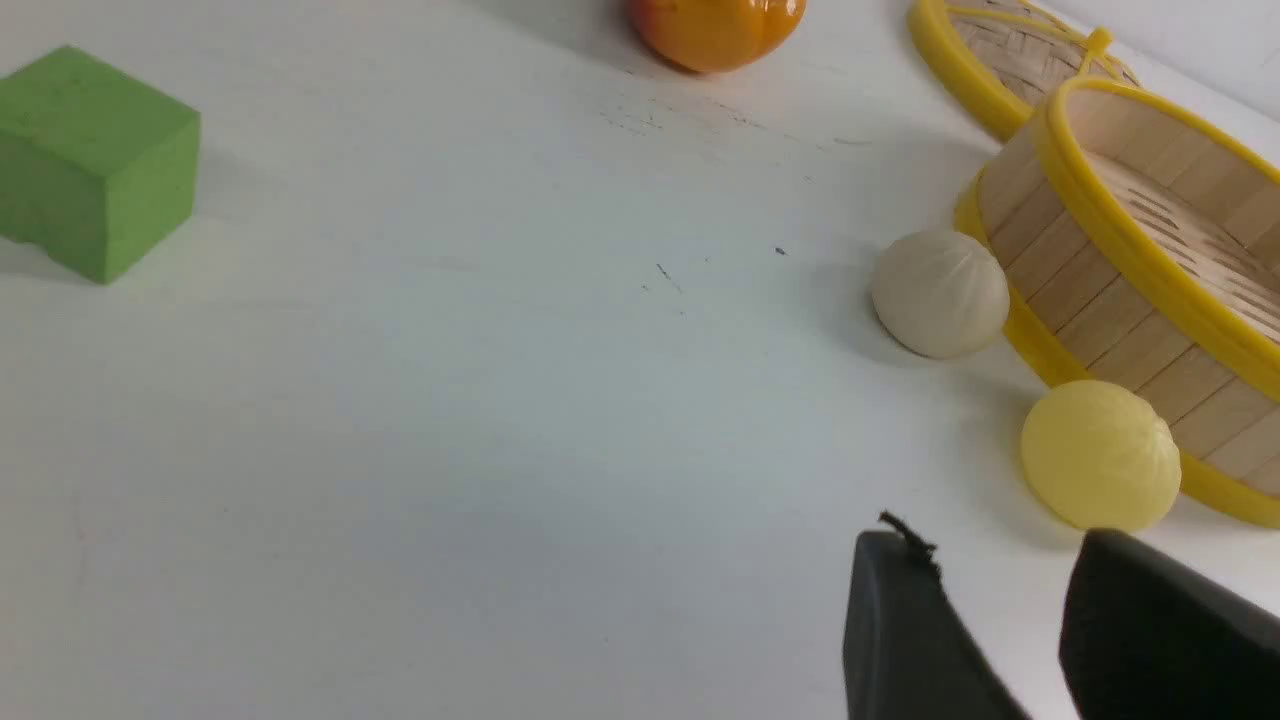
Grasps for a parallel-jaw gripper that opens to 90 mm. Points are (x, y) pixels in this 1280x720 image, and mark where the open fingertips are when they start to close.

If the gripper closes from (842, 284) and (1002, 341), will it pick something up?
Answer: Yes

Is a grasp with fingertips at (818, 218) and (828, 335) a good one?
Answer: No

